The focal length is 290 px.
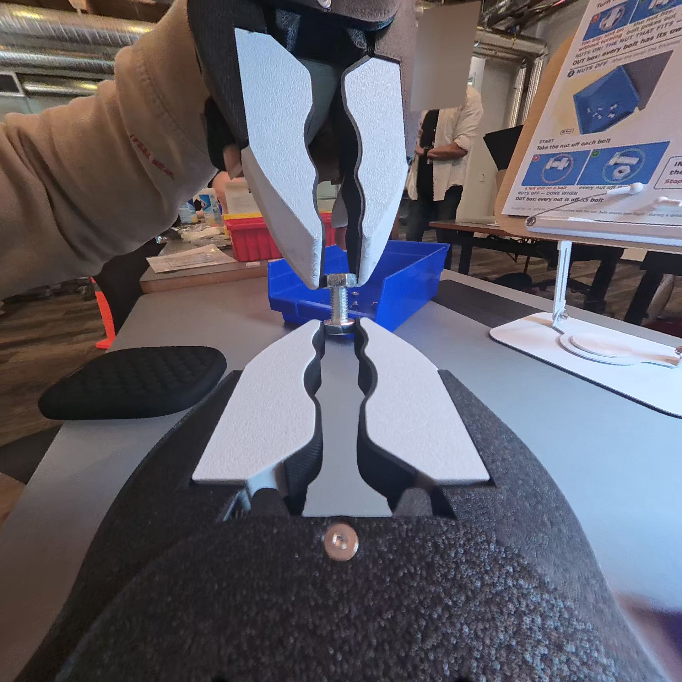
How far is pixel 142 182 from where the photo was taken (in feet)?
0.66

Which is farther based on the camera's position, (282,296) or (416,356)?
(282,296)

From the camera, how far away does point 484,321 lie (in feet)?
1.57

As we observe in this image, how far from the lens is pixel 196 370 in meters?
0.34

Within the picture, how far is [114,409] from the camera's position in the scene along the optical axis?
291 millimetres

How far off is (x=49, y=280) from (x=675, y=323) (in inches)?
89.14

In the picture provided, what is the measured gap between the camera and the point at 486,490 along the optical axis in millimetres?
61

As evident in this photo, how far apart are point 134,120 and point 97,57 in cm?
635.4

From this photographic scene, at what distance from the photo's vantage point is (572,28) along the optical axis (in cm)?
353.9

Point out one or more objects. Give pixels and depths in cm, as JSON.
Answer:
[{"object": "nut", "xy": [341, 280], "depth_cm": 11.9}, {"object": "blue bin", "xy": [406, 273], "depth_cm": 40.8}, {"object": "table", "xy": [221, 321], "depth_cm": 52.1}]

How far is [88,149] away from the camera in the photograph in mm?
186

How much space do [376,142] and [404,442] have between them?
11.7 cm

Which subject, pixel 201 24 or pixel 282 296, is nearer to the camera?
pixel 201 24

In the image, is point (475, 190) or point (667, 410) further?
point (475, 190)

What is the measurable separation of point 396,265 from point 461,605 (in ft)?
2.07

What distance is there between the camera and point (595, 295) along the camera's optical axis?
170.0cm

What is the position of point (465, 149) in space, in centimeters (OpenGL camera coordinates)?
(99.9, 154.2, -230.3)

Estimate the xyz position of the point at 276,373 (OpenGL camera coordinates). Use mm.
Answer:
(-21, -11, -94)
